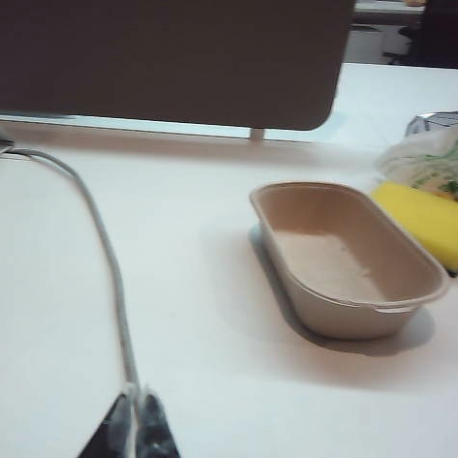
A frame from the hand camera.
### Where in the image do you see the tray, and how far from the camera (in millimetres)? Write "skip" for anything that's not in the picture.
(344, 257), 418 millimeters

### Point to a sponge, then give the depth in millimetres. Write "skip" for anything that's not in the picture.
(431, 221), 427 millimeters

